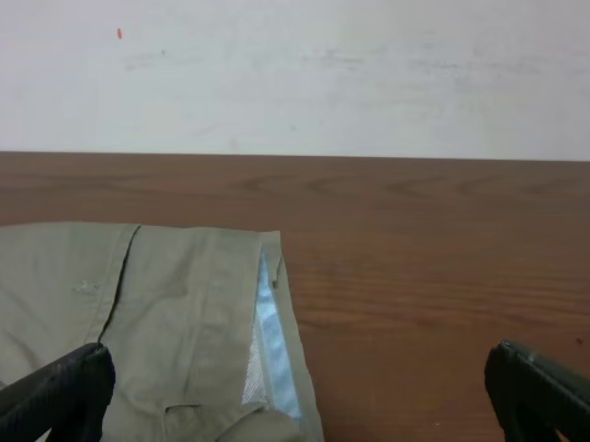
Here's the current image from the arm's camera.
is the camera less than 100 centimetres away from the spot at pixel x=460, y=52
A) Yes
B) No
A) Yes
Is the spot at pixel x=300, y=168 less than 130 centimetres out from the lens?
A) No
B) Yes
B) Yes
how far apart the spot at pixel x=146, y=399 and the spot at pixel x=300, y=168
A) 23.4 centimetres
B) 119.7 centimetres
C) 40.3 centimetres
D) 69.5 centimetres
C) 40.3 centimetres
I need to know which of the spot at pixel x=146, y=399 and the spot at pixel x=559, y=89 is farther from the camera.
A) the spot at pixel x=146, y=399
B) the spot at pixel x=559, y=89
B) the spot at pixel x=559, y=89
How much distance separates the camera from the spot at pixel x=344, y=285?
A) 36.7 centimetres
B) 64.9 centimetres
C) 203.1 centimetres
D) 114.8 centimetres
A) 36.7 centimetres
